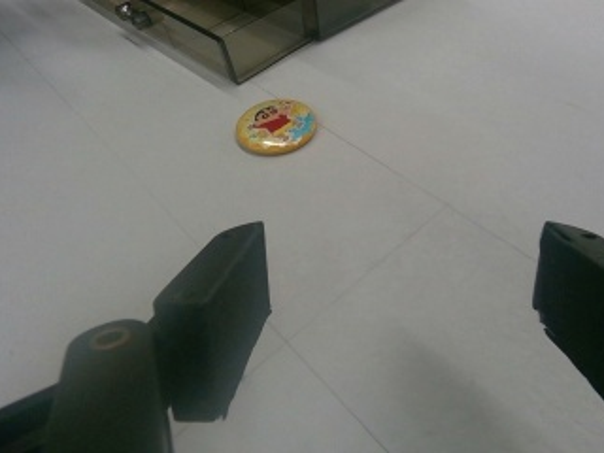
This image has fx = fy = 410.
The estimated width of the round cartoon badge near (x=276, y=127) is 4cm.
